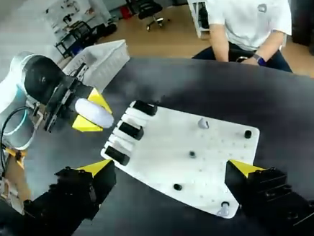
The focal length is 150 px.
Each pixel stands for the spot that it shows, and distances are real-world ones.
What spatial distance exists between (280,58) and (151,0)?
259.8cm

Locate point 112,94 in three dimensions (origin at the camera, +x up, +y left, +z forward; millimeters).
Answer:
(73, 140, 461)

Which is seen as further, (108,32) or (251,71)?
(108,32)

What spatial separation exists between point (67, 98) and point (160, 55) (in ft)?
6.29

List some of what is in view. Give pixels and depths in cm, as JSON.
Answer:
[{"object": "white board", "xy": [219, 164], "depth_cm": 22.1}]

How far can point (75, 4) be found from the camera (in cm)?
288.8

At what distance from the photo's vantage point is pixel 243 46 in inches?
27.71

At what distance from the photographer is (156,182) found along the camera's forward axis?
0.25m

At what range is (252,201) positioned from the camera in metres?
0.06

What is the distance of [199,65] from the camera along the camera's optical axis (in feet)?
1.25

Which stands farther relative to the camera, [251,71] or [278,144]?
[251,71]

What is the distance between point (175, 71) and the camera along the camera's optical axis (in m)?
0.41

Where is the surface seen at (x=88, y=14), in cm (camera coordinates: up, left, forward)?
(293.0, 211.7, 334.8)

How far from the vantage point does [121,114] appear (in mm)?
389

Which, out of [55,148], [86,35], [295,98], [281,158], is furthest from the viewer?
[86,35]

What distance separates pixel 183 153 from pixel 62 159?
370mm

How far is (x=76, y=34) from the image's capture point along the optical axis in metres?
2.93

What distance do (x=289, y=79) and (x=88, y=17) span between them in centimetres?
482.1
